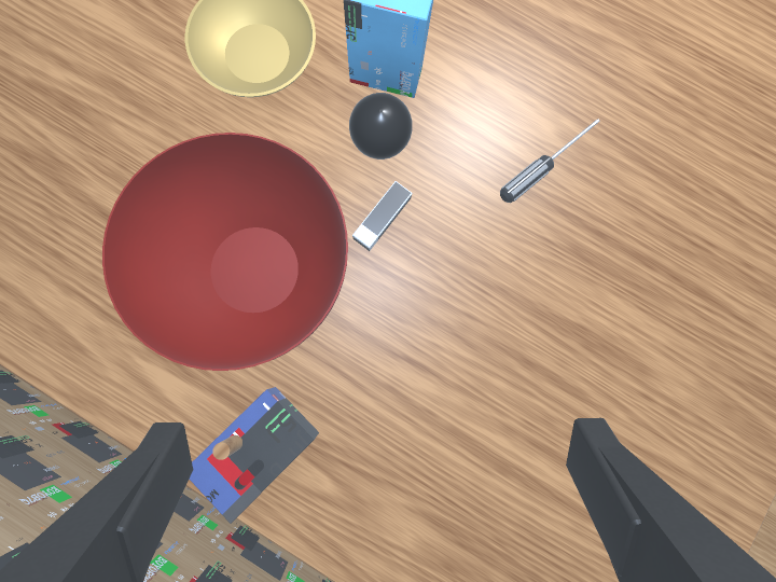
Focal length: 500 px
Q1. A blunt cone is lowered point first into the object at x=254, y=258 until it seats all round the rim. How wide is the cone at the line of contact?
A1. About 17.4 centimeters.

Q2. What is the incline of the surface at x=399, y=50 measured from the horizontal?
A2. About 90 degrees.

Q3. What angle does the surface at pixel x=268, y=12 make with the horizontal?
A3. About 37 degrees.

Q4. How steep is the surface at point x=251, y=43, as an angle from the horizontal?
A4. About 0 degrees.

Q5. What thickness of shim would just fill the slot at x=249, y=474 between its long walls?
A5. About 0.9 centimeters.

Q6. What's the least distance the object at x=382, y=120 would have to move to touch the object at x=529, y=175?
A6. About 9.6 centimeters.

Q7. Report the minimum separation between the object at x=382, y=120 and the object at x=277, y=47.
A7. About 5.9 centimeters.

